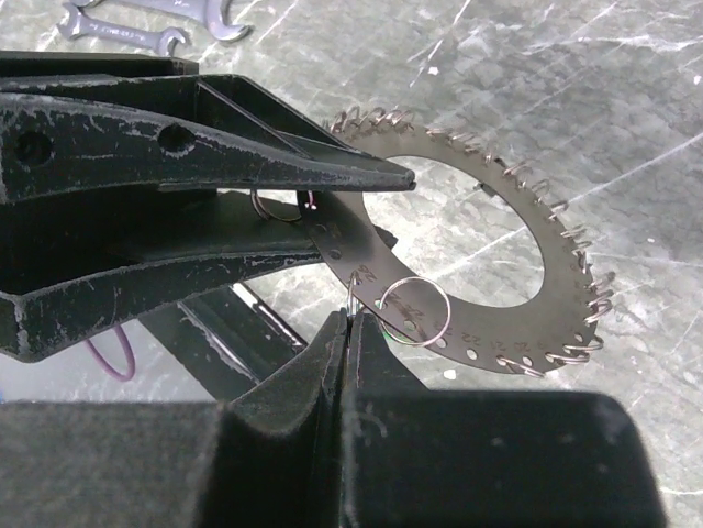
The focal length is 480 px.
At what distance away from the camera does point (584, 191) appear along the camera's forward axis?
33.6 centimetres

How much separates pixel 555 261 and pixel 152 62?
6.54 inches

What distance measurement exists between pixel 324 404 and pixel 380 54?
361mm

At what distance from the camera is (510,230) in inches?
14.18

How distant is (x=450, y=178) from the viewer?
0.373 metres

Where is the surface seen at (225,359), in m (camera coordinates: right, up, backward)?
(-0.125, -0.095, -0.482)

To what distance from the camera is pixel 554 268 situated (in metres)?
0.188

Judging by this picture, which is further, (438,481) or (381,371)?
(381,371)

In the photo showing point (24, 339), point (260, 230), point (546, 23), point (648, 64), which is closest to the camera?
point (24, 339)

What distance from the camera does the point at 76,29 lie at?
50.2 centimetres

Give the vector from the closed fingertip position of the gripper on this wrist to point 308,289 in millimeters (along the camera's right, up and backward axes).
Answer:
(-40, -6, -290)

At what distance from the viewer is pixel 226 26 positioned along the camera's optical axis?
1.408ft

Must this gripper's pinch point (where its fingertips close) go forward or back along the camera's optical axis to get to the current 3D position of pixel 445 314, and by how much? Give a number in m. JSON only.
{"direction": "forward", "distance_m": 0.021}

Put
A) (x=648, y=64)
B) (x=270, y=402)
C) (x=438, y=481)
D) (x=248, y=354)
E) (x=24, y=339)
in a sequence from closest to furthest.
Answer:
(x=438, y=481) → (x=270, y=402) → (x=24, y=339) → (x=648, y=64) → (x=248, y=354)

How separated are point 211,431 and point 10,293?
114 millimetres

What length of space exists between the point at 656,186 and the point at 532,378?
0.549 ft

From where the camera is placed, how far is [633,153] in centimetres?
32.0

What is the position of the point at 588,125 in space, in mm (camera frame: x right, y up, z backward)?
(168, 98, -329)

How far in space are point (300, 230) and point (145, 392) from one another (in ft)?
1.485

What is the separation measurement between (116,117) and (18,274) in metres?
0.049

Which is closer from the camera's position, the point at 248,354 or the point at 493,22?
the point at 493,22

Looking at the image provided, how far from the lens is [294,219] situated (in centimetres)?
17.1

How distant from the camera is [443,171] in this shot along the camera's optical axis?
375 millimetres

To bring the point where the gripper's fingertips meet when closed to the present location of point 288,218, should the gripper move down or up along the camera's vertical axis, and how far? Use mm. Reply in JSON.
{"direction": "up", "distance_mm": 34}

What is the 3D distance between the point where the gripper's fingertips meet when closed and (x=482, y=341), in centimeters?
5.1

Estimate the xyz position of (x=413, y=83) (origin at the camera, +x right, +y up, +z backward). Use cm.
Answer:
(4.9, 14.3, -37.4)

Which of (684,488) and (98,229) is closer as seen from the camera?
(98,229)
